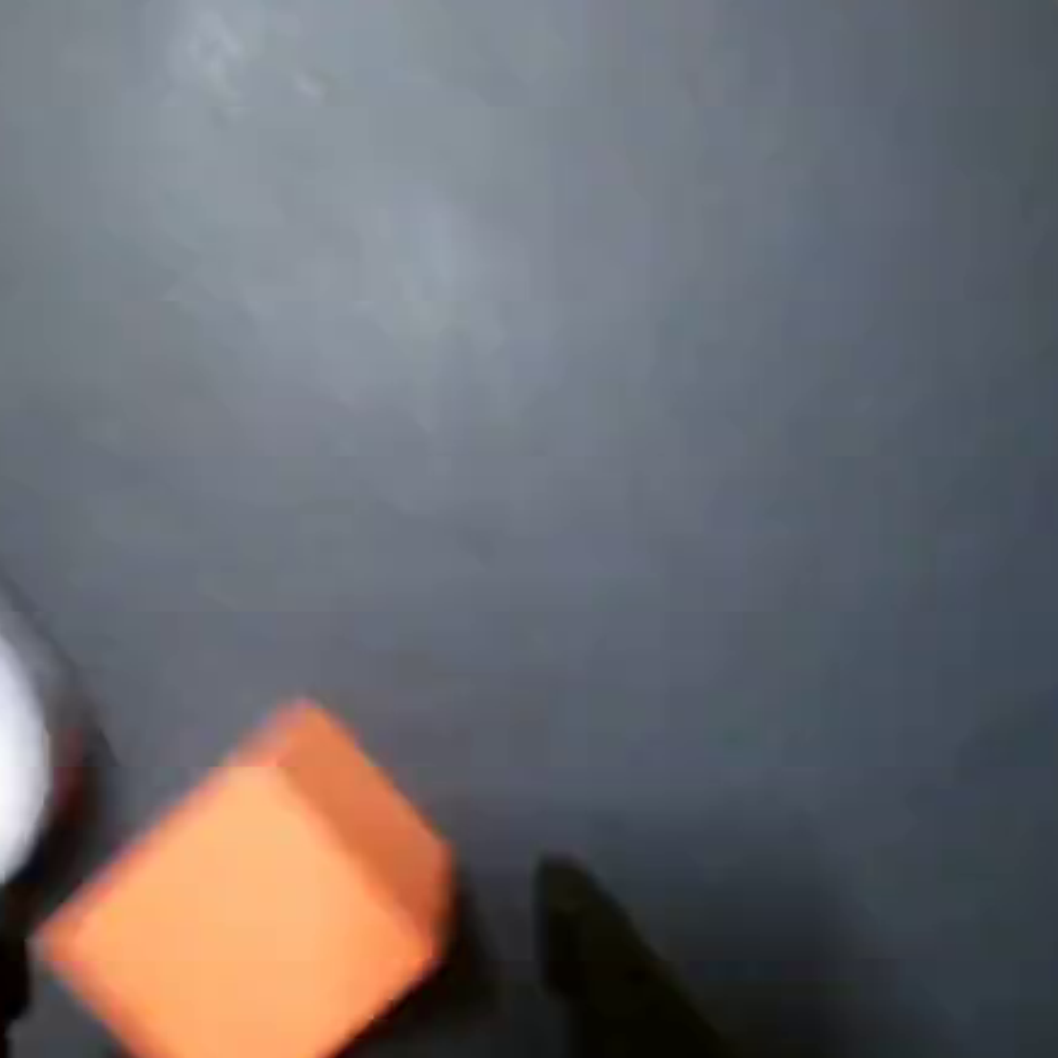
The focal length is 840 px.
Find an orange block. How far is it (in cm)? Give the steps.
Position in the image: (277, 908)
Endpoints: (170, 815), (361, 1028)
Size in the image = sqrt((361 - 170)^2 + (1028 - 815)^2) = 286 px
Actual size: about 3.0 cm
Depth = focal length * actual size / size in the image = 840 * 3.0 / 286 = 8.8 cm
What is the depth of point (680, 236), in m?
0.112
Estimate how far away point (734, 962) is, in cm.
12.1
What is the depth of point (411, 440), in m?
0.115
